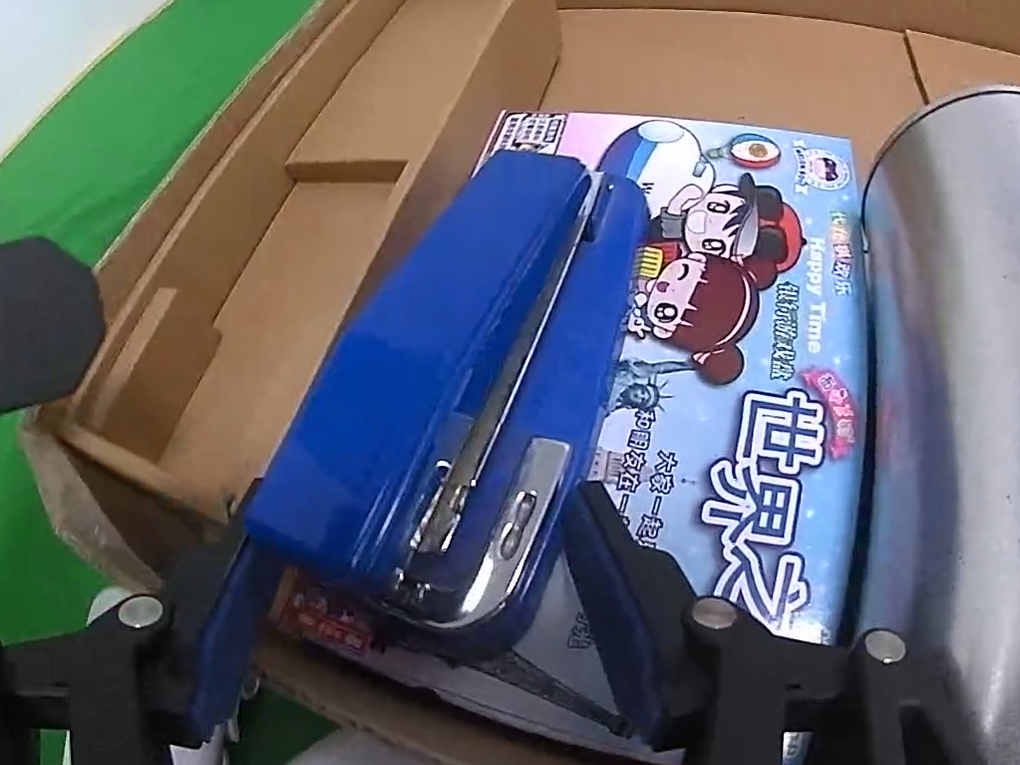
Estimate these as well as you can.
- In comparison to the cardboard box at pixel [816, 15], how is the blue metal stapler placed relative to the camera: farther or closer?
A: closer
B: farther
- A
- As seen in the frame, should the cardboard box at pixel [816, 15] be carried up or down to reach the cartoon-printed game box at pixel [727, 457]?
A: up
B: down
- B
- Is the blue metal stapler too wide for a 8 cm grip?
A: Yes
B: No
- B
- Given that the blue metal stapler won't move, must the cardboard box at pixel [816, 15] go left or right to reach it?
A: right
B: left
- B
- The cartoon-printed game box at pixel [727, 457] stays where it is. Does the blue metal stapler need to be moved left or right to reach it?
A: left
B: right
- B
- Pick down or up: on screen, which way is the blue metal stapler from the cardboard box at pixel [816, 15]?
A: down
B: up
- A
